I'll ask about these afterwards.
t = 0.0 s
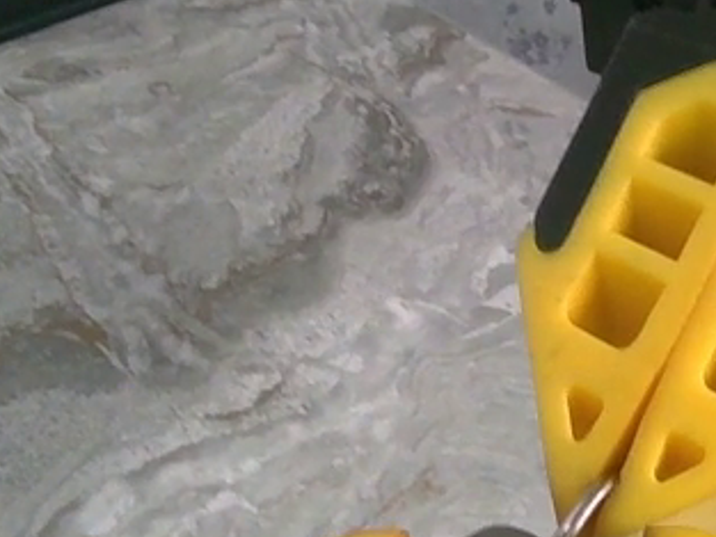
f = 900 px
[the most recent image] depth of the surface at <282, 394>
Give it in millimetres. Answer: Along the camera's viewing axis, the surface at <282, 394> is 411 millimetres out.
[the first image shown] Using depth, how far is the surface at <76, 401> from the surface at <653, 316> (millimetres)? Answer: Going straight from the surface at <76, 401> to the surface at <653, 316> covers 319 millimetres.
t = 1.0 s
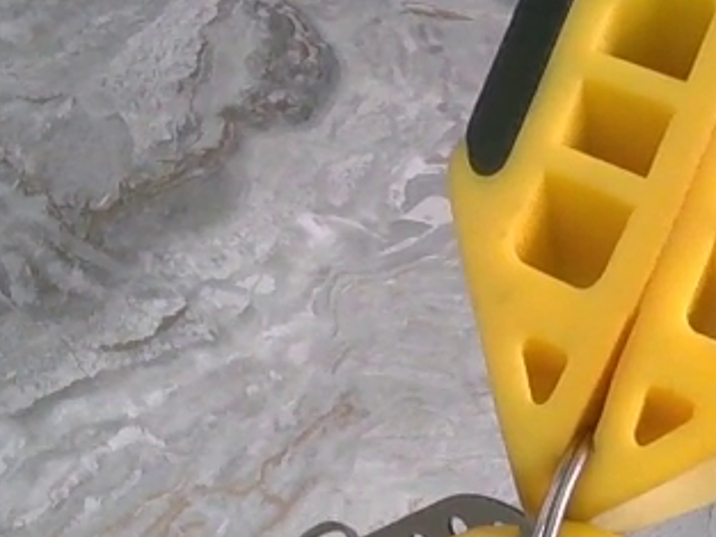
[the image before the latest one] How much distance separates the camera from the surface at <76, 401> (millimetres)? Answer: The surface at <76, 401> sits 385 millimetres from the camera.
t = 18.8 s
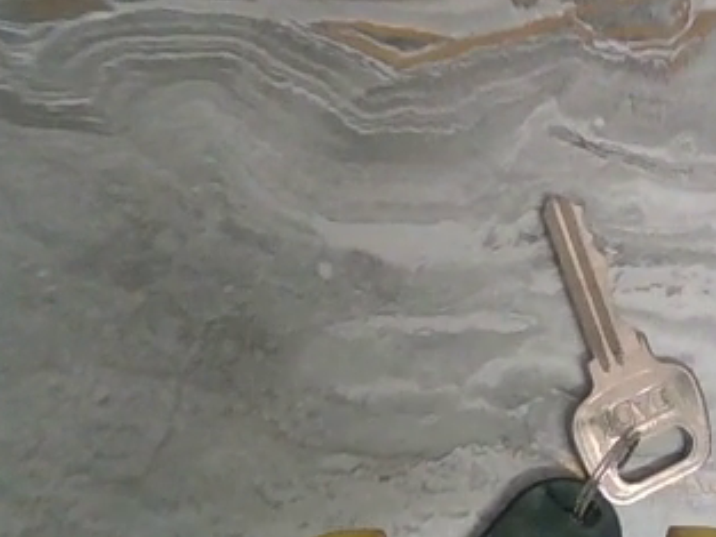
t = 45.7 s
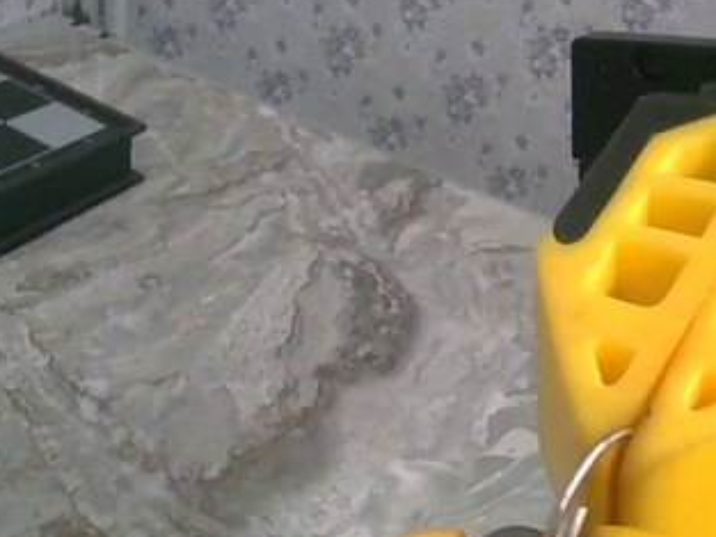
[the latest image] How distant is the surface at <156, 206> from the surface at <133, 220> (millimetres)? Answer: The distance from the surface at <133, 220> to the surface at <156, 206> is 21 millimetres.
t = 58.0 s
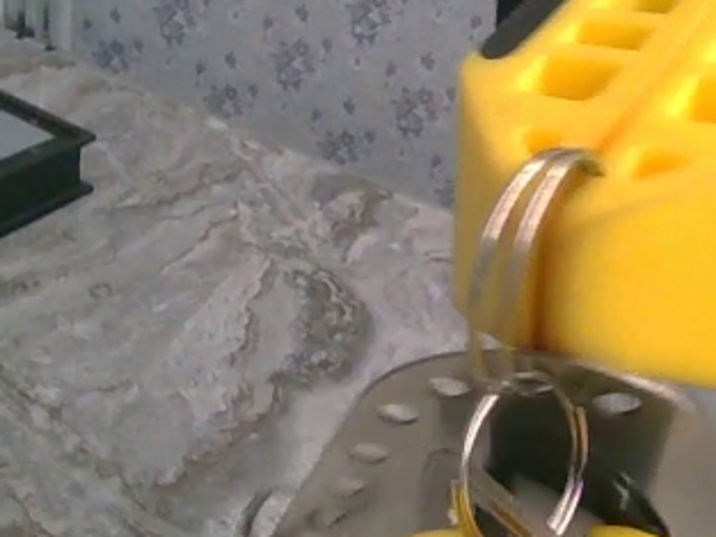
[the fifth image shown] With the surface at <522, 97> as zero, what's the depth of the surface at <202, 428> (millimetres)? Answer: Relative to the camera, the surface at <202, 428> is deeper than the surface at <522, 97> by 380 millimetres.
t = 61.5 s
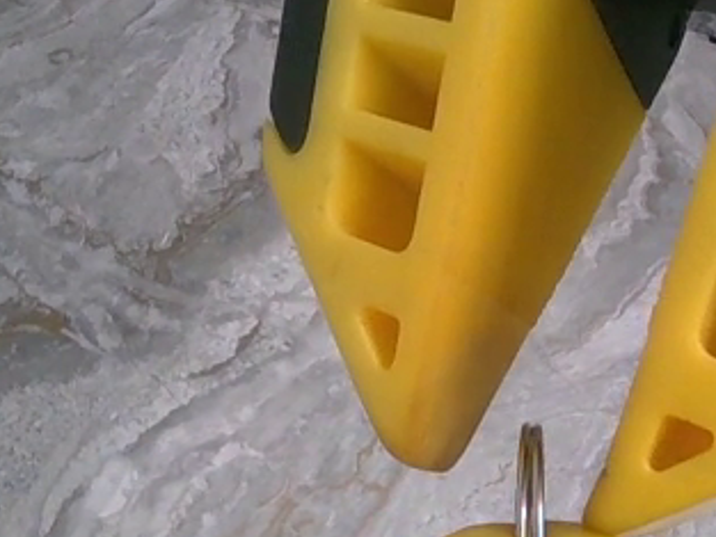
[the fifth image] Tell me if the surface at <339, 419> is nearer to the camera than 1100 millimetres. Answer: yep
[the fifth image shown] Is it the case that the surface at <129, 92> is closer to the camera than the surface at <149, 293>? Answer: nope
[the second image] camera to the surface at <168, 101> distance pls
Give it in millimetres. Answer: By my estimate, the surface at <168, 101> is 466 millimetres from the camera.
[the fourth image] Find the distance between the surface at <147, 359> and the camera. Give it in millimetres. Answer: The scene depth at the surface at <147, 359> is 504 millimetres.
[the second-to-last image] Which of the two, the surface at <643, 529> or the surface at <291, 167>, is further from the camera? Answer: From the camera's viewpoint, the farther of the surface at <643, 529> and the surface at <291, 167> is the surface at <291, 167>.
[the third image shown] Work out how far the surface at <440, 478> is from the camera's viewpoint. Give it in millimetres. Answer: The surface at <440, 478> appears at a camera distance of 147 millimetres.
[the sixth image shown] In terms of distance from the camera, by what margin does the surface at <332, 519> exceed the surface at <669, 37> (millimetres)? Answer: Subtracting the depth of the surface at <669, 37> from that of the surface at <332, 519> gives 220 millimetres.
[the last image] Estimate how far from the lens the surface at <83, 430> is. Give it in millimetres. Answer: The scene depth at the surface at <83, 430> is 367 millimetres.
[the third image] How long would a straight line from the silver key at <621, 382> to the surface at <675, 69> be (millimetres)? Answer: The actual distance between the silver key at <621, 382> and the surface at <675, 69> is close to 57 millimetres.
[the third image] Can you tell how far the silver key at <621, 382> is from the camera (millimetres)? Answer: Along the camera's viewing axis, the silver key at <621, 382> is 150 millimetres out.
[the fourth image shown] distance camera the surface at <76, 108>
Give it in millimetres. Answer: The camera sees the surface at <76, 108> at a depth of 614 millimetres.
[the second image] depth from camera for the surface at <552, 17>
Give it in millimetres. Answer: Relative to the camera, the surface at <552, 17> sits at a depth of 95 millimetres.
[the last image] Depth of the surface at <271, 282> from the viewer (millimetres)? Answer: Looking through the camera, the surface at <271, 282> is about 424 millimetres away.
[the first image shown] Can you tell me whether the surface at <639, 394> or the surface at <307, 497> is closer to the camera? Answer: Between the surface at <639, 394> and the surface at <307, 497>, the one closer to the camera is the surface at <639, 394>.
